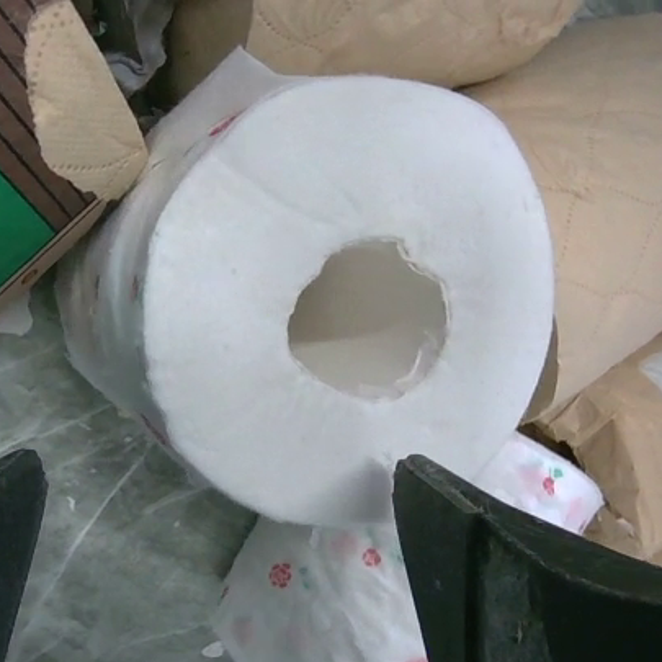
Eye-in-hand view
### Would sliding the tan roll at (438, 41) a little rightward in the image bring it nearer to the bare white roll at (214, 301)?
no

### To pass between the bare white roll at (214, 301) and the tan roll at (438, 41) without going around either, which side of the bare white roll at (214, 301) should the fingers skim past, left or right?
right

